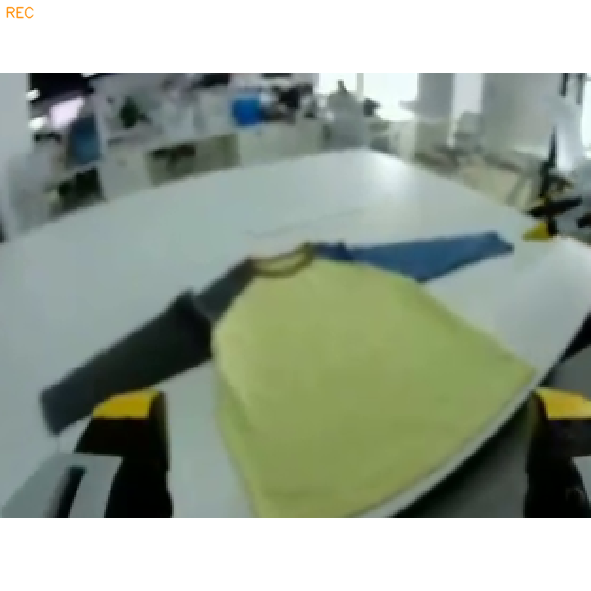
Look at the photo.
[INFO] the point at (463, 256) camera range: 21.1in
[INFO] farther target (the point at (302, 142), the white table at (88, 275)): the point at (302, 142)
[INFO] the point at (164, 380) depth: 14.4in
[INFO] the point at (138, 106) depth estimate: 175.3in
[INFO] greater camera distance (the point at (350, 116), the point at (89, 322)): the point at (350, 116)
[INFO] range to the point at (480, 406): 11.4in
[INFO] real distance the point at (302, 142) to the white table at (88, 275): 91.8in
